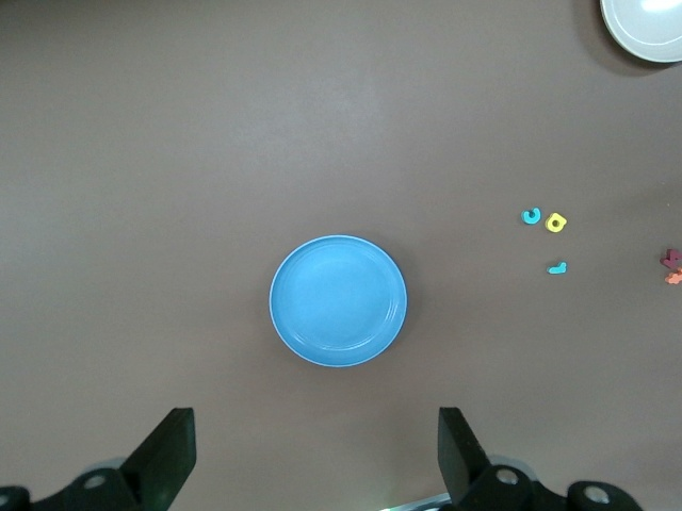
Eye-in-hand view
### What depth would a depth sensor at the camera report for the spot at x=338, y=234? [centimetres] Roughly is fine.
60 cm

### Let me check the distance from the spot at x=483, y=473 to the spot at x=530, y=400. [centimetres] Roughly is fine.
63 cm

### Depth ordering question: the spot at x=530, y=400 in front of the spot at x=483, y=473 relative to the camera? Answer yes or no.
No

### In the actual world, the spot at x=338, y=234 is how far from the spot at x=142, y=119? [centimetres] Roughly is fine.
31 cm

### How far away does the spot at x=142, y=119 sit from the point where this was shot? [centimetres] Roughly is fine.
56 cm

